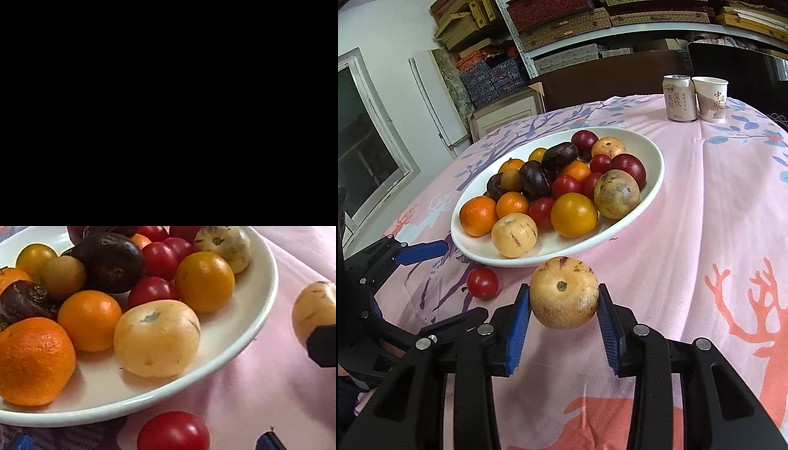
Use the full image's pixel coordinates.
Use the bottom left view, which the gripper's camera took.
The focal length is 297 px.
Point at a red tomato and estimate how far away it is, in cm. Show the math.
Position in the image: (173, 442)
Opposite edges: (136, 443), (209, 443)
Size in the image = 209 − 136 = 73 px
True size ≈ 3.1 cm
Distance from the camera = focal length × true size ÷ size in the image = 297 × 3.1 ÷ 73 = 12.6 cm
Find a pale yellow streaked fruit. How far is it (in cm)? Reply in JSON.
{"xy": [323, 314], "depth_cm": 11.3}
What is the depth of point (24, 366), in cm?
12.8
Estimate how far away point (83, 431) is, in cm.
15.2
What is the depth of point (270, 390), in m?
0.15
